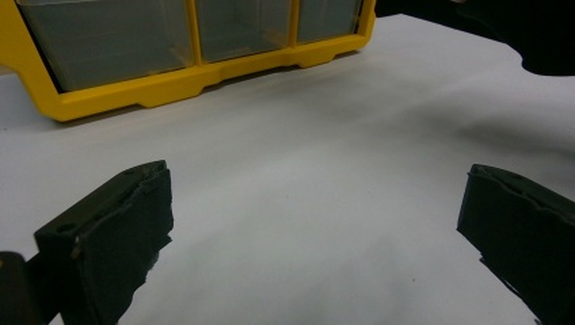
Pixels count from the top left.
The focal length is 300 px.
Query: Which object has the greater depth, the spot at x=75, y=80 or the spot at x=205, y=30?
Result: the spot at x=205, y=30
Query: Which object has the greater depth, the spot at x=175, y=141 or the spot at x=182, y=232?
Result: the spot at x=175, y=141
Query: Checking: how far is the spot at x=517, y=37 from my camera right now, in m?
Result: ~0.214 metres
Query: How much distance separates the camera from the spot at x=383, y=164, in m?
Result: ~0.234 metres
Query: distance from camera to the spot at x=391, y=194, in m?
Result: ~0.208 metres
